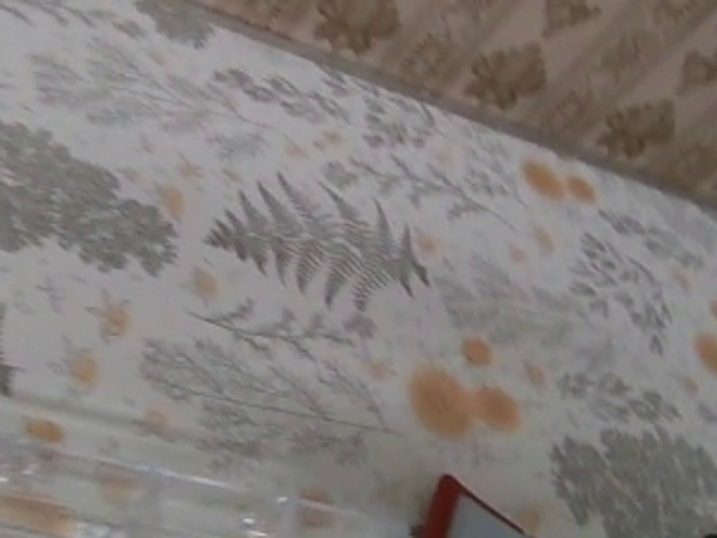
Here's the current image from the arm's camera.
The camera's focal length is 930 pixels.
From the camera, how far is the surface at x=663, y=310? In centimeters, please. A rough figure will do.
About 73 cm.
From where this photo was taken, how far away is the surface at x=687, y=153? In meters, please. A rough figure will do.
About 0.87 m.
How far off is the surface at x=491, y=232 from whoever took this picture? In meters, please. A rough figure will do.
It's roughly 0.68 m from the lens.
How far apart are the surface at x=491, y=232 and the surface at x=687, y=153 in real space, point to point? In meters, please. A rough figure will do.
0.29 m or so.
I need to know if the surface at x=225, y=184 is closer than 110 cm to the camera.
Yes
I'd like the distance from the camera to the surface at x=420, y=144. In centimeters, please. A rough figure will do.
It's 69 cm away.
